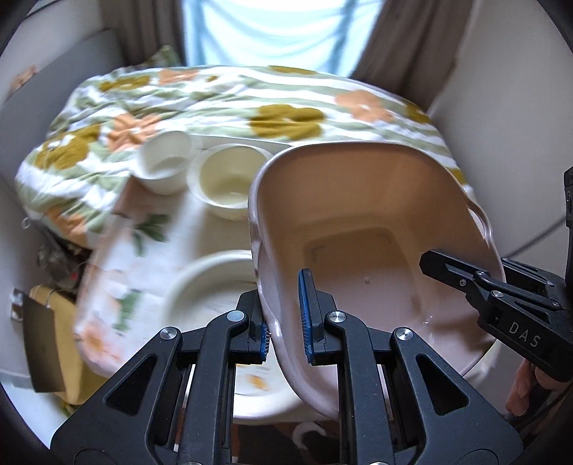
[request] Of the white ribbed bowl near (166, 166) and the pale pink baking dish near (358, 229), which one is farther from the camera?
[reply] The white ribbed bowl lies farther out.
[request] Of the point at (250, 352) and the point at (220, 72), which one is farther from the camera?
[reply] The point at (220, 72) lies farther out.
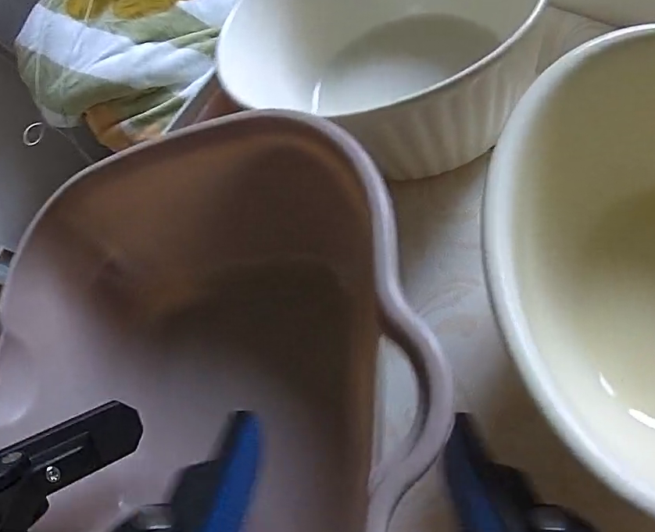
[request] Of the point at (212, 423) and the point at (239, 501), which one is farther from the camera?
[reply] The point at (212, 423) lies farther out.
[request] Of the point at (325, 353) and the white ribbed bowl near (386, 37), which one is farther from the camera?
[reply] The white ribbed bowl near (386, 37) lies farther out.
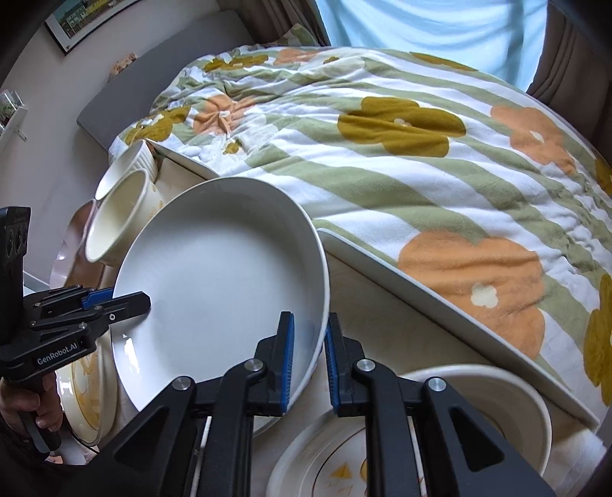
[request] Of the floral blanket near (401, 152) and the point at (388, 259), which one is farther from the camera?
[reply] The floral blanket near (401, 152) lies farther out.
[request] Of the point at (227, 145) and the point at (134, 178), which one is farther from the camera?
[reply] The point at (227, 145) lies farther out.
